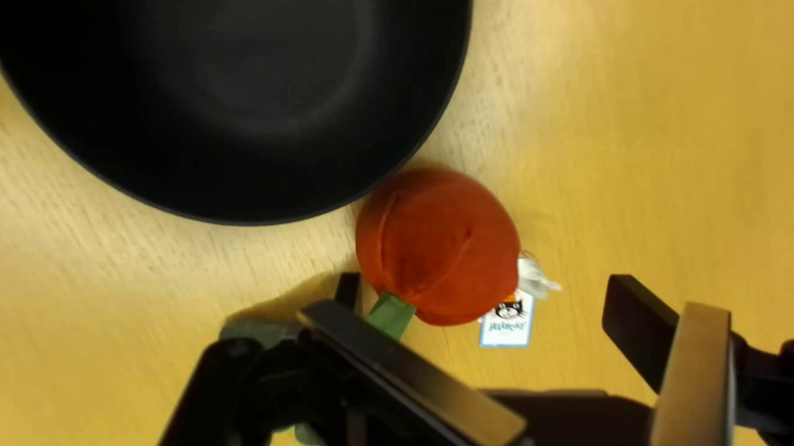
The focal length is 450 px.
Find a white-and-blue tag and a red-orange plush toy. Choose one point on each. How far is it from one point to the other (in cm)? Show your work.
White-and-blue tag: pixel (507, 321), depth ~ 29.5 cm
Red-orange plush toy: pixel (438, 245), depth ~ 20.8 cm
Difference in the image plane ~ 7.4 cm
Depth difference = 29.5 - 20.8 = 8.7 cm
Straight-line distance = sqrt(difference in the image plane**2 + depth difference**2) = sqrt(7.4**2 + 8.7**2) = 11.4 cm
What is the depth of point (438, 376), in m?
0.09
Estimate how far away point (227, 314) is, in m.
0.27
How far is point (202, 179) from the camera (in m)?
0.20
